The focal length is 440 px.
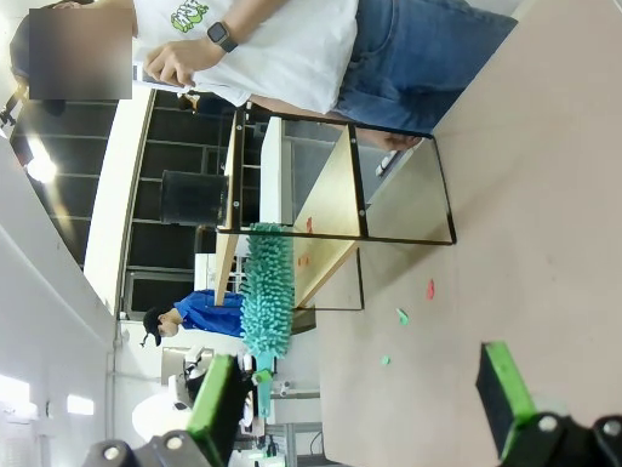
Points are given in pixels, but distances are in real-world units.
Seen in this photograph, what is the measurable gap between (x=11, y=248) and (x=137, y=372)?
3.342 meters

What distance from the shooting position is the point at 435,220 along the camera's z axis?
70.2 centimetres

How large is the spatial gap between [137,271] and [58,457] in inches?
115.67

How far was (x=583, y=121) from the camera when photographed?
0.395 meters

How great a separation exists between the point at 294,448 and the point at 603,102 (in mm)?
2358

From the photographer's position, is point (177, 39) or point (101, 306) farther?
point (101, 306)

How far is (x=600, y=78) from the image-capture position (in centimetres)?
36.7

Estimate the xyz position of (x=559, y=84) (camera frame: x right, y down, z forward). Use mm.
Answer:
(288, -176, 430)

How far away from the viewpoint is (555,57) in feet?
1.420

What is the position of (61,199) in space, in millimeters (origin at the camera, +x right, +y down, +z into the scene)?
(-3374, -458, 5192)

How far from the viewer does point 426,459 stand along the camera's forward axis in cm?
66.1

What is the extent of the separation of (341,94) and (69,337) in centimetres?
399.1

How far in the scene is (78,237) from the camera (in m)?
5.165

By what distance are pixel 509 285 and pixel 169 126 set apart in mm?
6128

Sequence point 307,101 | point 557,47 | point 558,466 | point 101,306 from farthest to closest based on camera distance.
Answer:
point 101,306, point 307,101, point 557,47, point 558,466

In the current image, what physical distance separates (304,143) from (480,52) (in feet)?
5.541

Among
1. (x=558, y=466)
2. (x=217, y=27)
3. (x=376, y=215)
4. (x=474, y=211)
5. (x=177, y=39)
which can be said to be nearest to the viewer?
(x=558, y=466)

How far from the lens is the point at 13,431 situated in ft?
7.508

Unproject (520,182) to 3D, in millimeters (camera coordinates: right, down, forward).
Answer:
(262, -65, 499)

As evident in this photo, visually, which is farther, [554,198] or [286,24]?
[286,24]

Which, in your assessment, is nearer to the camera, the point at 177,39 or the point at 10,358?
the point at 177,39

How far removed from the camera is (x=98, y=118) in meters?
5.676

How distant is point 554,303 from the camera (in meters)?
0.430
